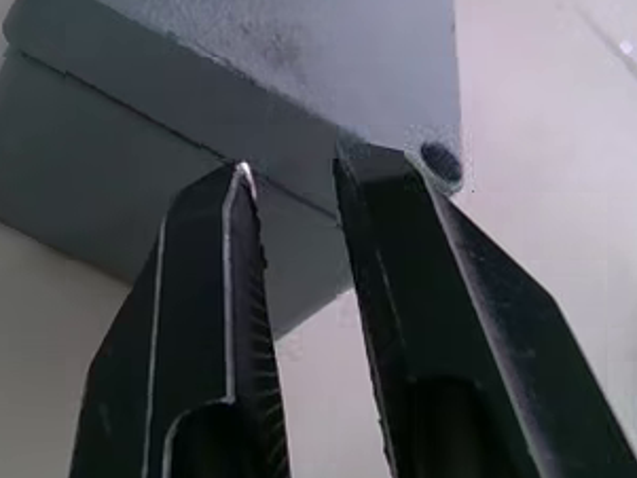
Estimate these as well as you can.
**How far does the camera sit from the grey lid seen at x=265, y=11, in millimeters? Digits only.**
118

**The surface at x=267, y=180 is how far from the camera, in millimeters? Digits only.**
120

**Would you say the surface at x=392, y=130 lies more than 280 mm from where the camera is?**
No

